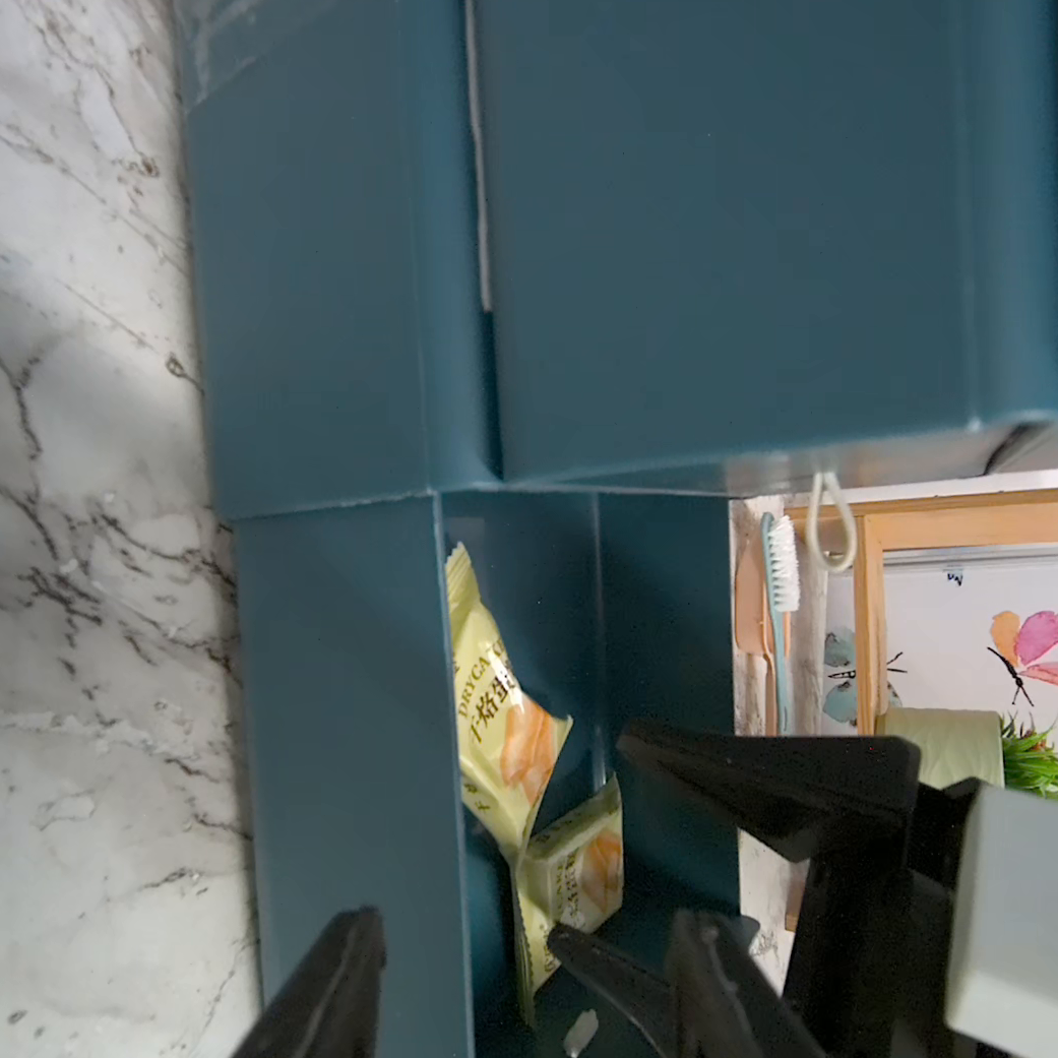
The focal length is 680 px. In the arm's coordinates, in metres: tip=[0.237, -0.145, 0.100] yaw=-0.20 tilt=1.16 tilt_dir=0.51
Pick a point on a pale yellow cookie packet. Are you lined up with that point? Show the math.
Pale yellow cookie packet: pixel (512, 735)
Going straight down, the gripper lands at: (150, 868)
Offset right in the picture ≈ 0.092 m
Offset up in the picture ≈ 0.021 m
Picture right, in the arm's axes = (cos(yaw), sin(yaw)) = (cos(-0.20), sin(-0.20)) = (0.980, -0.199)
Picture up, in the arm's axes = (-sin(yaw), cos(yaw)) = (0.199, 0.980)
Move = offset right × picture right + offset up × picture up = 0.092 × (0.980, -0.199) + 0.021 × (0.199, 0.980) = (0.094, 0.002) m
New position = tip + move = (0.237, -0.145) + (0.094, 0.002) = (0.331, -0.143) m
Distance to move = √(0.094² + 0.002²) = 0.094 m
Lined up (within 0.02 m)? 0.094 ≥ 0.02, so no
